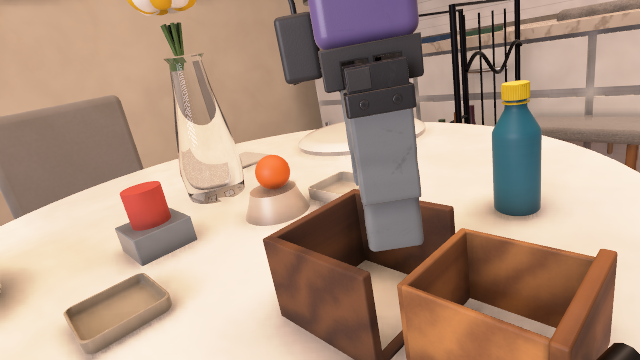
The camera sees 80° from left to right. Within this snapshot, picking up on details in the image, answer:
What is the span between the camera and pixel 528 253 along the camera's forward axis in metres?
0.284

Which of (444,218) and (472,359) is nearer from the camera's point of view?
(472,359)

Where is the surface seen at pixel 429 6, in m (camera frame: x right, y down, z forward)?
(0.804, -1.274, 2.791)

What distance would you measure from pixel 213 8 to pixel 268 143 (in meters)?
1.852

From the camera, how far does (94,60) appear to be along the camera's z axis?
2130 millimetres

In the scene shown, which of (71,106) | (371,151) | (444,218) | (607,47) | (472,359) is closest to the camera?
(371,151)

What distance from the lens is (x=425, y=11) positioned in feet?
9.269

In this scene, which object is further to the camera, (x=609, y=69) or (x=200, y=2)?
(x=200, y=2)

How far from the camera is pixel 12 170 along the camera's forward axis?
4.305 ft

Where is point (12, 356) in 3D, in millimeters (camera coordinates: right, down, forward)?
(-313, 180, 387)

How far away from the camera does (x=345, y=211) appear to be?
0.407m

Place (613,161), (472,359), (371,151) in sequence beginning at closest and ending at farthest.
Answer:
(371,151) → (472,359) → (613,161)

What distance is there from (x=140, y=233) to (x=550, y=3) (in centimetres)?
262.8

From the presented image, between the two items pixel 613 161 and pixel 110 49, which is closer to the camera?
pixel 613 161

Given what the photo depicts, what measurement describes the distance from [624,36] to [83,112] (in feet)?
7.090

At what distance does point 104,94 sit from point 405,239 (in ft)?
7.945

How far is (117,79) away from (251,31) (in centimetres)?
102.0

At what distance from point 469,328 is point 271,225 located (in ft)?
1.268

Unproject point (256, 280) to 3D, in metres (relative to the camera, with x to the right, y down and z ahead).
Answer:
(-0.074, 0.117, 0.441)

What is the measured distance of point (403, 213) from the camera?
0.193 metres

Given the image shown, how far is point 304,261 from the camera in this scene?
307mm

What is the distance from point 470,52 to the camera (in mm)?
1996

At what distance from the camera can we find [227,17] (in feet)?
8.688
